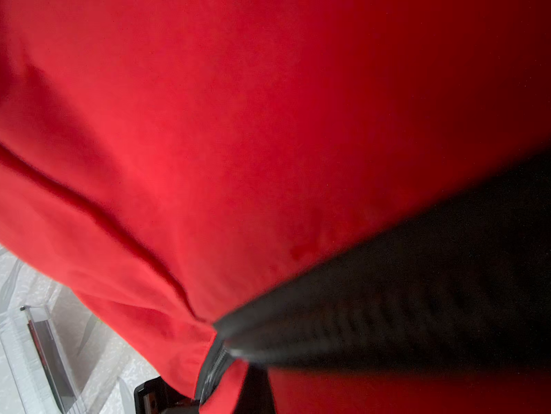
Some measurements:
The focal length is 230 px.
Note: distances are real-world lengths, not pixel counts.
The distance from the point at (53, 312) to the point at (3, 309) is 112 mm.
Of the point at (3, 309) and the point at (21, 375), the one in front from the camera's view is the point at (21, 375).
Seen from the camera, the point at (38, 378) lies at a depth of 521 mm.
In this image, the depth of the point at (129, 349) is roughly 691 mm.
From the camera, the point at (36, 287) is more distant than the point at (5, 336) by 125 mm.
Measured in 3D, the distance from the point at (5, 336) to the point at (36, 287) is 152 mm.
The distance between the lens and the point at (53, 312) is 646 mm.
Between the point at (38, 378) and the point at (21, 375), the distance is 35 mm.
